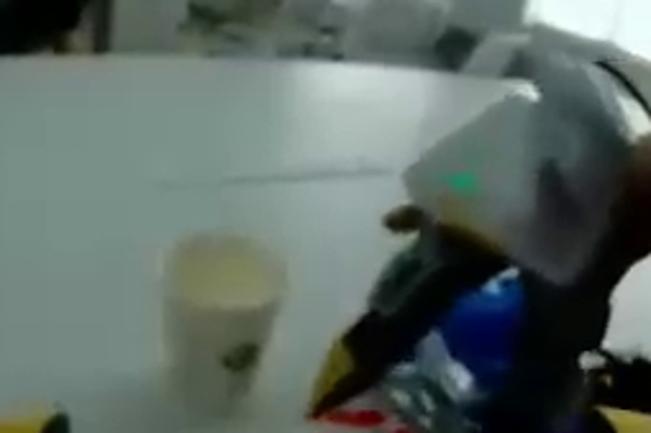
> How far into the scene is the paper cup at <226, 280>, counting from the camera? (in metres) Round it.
approx. 0.29 m
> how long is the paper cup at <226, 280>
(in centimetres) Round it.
approx. 10 cm
